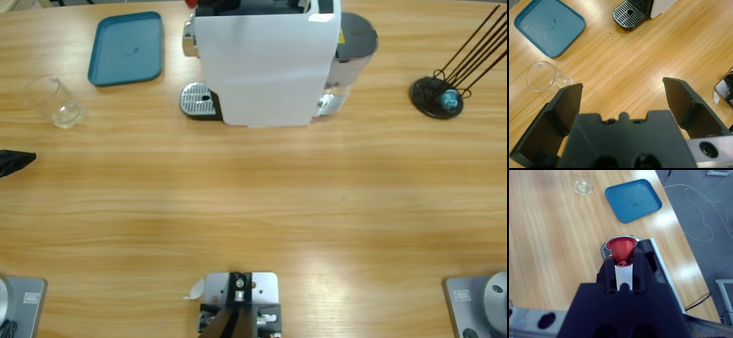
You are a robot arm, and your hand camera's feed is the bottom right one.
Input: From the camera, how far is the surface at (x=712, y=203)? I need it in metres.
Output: 1.888
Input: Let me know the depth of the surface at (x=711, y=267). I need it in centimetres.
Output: 156.3
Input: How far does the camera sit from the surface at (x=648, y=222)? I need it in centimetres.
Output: 46.2
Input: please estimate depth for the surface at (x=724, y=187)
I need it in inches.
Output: 84.6
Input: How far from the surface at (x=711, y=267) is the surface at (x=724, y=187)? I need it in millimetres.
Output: 1998
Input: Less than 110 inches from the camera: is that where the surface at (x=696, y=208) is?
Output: yes
